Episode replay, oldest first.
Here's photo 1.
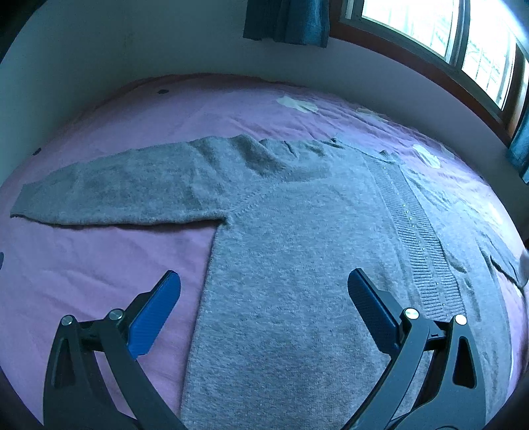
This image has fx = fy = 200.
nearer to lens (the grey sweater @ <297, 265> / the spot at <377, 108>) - The grey sweater @ <297, 265>.
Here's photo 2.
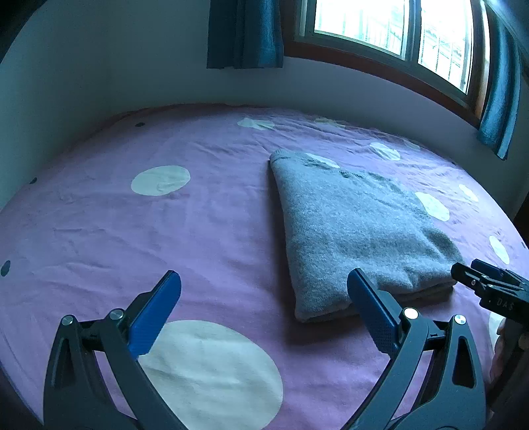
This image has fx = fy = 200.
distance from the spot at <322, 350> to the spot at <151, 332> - 12 cm.
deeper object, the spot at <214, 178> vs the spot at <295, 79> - The spot at <295, 79>.
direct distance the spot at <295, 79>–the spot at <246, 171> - 54 cm.
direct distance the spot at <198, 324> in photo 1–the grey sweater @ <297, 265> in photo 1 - 9 cm.
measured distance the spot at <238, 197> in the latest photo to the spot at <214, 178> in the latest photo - 6 cm.
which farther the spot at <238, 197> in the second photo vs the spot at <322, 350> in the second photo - The spot at <238, 197> in the second photo.
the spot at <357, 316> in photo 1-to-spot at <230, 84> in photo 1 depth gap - 38 cm.
